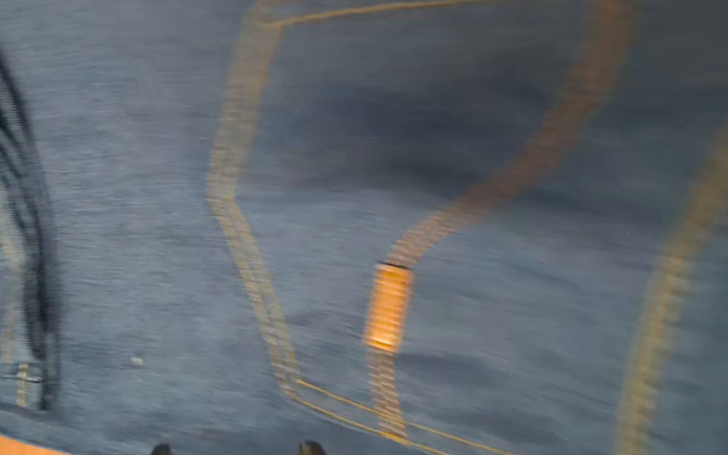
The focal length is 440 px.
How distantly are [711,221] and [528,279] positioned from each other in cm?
4.4

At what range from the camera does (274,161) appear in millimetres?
149

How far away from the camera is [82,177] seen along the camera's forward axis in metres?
0.15

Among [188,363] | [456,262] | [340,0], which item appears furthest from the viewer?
[188,363]

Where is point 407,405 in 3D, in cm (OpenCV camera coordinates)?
(1.3, 5.9, 17.0)

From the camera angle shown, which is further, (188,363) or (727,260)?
(188,363)

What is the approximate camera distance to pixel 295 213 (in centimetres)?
15.5

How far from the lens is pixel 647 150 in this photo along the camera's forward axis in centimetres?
14.7

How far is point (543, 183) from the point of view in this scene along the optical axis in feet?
0.49

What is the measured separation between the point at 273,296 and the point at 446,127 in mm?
82

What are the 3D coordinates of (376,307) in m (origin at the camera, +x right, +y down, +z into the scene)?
(0.002, 0.026, 0.164)

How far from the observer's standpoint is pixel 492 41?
13.9cm

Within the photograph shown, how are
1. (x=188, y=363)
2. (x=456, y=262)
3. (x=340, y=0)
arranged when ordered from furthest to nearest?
(x=188, y=363)
(x=456, y=262)
(x=340, y=0)

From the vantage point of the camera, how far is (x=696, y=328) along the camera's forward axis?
15.3 cm

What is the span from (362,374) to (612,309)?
0.08m

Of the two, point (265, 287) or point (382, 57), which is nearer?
point (382, 57)

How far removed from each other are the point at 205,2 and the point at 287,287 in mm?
98

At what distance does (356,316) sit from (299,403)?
0.04 meters

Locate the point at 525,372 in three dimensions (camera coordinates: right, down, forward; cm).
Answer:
(4.8, 4.4, 16.4)

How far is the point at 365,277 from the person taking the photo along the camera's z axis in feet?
0.53

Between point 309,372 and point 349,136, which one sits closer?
point 349,136

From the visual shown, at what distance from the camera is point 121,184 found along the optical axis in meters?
0.15

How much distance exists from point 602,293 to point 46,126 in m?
0.20
